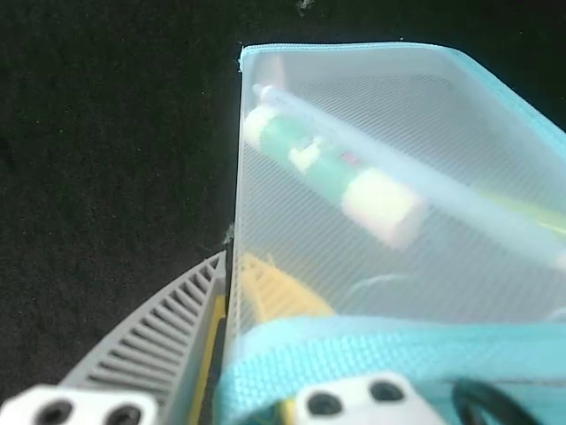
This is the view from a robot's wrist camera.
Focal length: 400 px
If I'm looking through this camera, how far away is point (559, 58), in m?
0.235

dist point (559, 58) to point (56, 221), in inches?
12.4

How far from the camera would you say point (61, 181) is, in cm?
24.3

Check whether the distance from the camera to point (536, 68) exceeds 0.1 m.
yes

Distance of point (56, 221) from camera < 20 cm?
no

